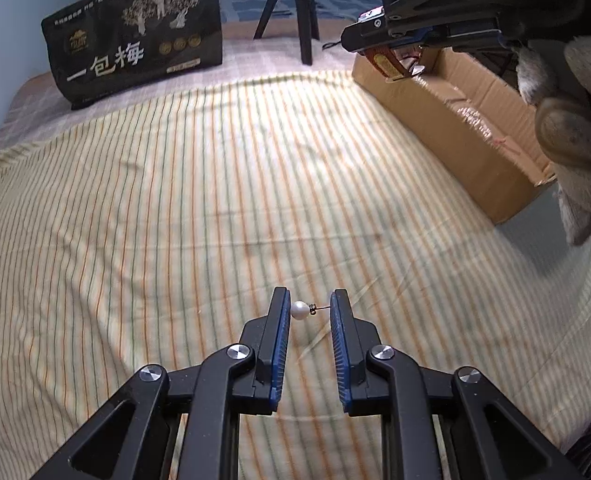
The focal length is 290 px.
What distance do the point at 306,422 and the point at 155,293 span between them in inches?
4.81

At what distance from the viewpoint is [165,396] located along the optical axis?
62 millimetres

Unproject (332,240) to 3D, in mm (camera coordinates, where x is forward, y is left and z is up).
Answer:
(198, -26, 0)

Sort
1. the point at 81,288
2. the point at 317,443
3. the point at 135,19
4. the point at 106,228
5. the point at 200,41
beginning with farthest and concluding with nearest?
1. the point at 200,41
2. the point at 135,19
3. the point at 106,228
4. the point at 81,288
5. the point at 317,443

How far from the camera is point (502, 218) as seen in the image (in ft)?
0.67

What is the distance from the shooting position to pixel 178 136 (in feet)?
0.80

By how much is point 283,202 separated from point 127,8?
31.2 cm

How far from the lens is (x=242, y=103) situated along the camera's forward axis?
272 mm

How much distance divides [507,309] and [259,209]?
20.9 centimetres

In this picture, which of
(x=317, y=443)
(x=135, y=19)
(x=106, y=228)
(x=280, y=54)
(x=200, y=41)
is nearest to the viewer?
(x=317, y=443)

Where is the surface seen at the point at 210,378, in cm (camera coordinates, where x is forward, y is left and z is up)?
(6.5, 2.2, -3.6)

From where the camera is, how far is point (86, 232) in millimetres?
186

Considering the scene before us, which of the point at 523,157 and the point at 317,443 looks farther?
the point at 523,157

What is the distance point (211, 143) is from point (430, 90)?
0.20 meters

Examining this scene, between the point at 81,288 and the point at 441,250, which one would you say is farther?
the point at 441,250

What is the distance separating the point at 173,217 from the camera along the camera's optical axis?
200 millimetres

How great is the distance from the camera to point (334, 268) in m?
0.19

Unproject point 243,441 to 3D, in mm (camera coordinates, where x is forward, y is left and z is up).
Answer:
(131, 31, -114)

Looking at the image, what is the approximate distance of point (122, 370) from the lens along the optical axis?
0.14 metres

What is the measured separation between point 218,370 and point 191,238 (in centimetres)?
14.0

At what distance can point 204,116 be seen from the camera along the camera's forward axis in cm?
26.1

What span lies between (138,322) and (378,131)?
0.27m

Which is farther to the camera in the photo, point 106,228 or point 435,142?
point 435,142
